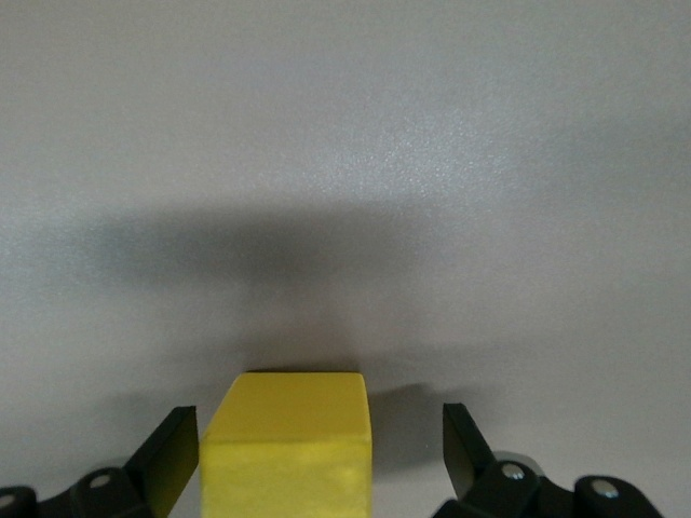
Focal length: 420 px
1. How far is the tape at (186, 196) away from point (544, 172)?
not in this picture
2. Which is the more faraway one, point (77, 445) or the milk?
not found
